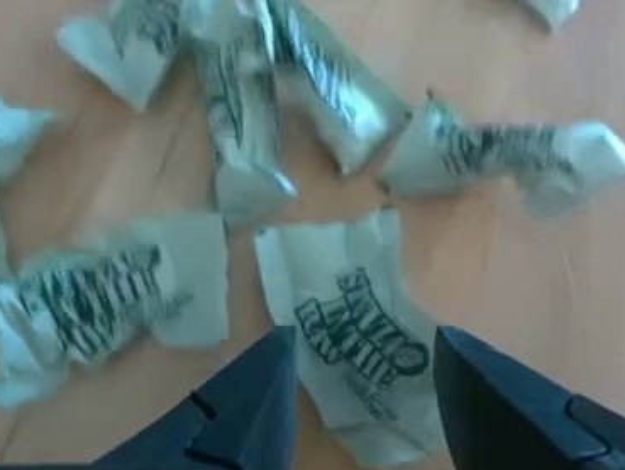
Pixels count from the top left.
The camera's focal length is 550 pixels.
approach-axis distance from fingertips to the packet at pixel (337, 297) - 11 mm
